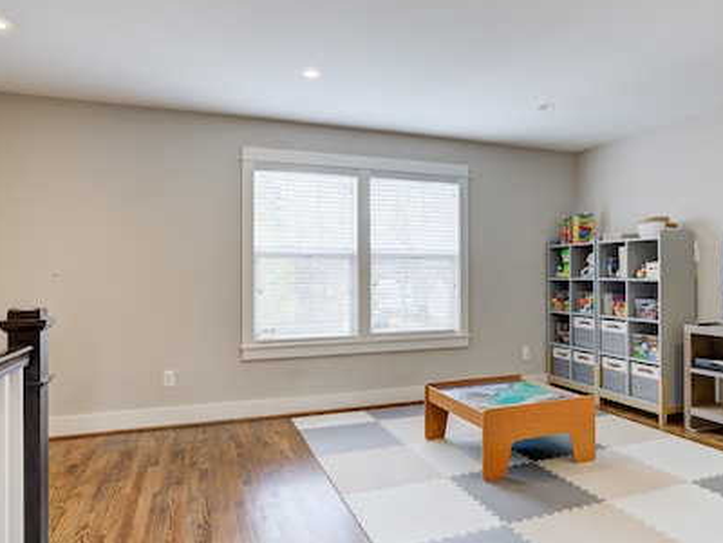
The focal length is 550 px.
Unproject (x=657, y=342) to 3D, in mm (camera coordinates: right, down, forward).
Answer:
(2312, 557, 4070)

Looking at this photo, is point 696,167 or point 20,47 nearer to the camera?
point 20,47

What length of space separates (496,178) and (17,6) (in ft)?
12.5

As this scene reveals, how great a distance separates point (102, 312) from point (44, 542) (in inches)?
100

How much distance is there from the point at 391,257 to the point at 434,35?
7.53 feet

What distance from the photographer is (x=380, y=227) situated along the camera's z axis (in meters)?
4.89

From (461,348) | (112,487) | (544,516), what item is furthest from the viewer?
(461,348)

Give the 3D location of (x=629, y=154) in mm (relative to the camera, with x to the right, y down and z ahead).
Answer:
(2485, -1077, 4825)

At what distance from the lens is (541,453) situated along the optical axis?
343cm

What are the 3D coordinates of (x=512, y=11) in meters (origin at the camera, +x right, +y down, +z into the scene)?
(0.75, -1.28, 2.64)

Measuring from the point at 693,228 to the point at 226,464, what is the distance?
3.88 metres

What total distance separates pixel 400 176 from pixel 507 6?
2404 mm

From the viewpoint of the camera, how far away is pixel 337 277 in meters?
4.77

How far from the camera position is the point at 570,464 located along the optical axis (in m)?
3.22

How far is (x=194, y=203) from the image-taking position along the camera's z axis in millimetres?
4482

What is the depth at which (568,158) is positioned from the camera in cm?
551

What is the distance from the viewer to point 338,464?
346cm

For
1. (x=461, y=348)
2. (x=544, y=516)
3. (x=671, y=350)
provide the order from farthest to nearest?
(x=461, y=348) > (x=671, y=350) > (x=544, y=516)

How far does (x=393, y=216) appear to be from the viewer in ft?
16.2

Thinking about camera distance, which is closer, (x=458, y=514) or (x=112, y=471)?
(x=458, y=514)

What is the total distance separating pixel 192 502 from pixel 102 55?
2566mm

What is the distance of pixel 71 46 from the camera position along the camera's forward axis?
3.28 meters

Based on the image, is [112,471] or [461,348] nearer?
[112,471]
